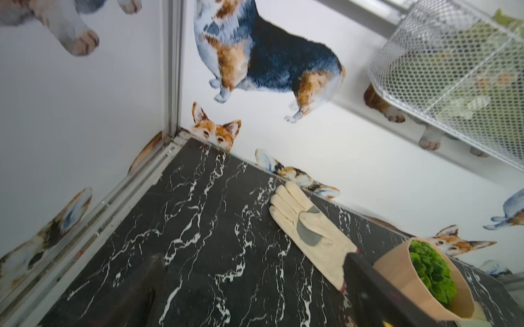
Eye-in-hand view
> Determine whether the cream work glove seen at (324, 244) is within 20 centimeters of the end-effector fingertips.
No
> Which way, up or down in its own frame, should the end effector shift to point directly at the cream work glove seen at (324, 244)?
Down
